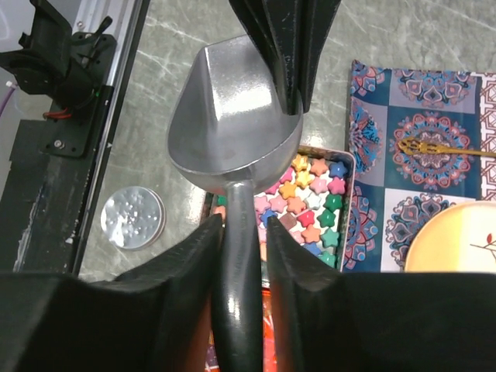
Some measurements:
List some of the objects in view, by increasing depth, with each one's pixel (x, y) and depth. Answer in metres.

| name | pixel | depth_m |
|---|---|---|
| star-shaped candy | [330, 238] | 0.375 |
| star-shaped candy | [311, 234] | 0.379 |
| star-shaped candy | [326, 218] | 0.383 |
| star-shaped candy | [307, 218] | 0.384 |
| star-shaped candy | [332, 203] | 0.386 |
| star-shaped candy | [313, 201] | 0.387 |
| star-shaped candy | [295, 205] | 0.387 |
| star-shaped candy | [336, 186] | 0.388 |
| star-shaped candy | [277, 204] | 0.391 |
| star-shaped candy | [262, 204] | 0.391 |
| star-shaped candy | [318, 186] | 0.392 |
| star-shaped candy | [287, 191] | 0.392 |
| star-shaped candy | [337, 169] | 0.395 |
| star-shaped candy | [319, 167] | 0.395 |
| star-shaped candy | [299, 163] | 0.396 |
| patterned placemat | [396, 193] | 0.397 |
| round silver lid | [133, 218] | 0.405 |
| golden slotted spoon | [411, 146] | 0.408 |

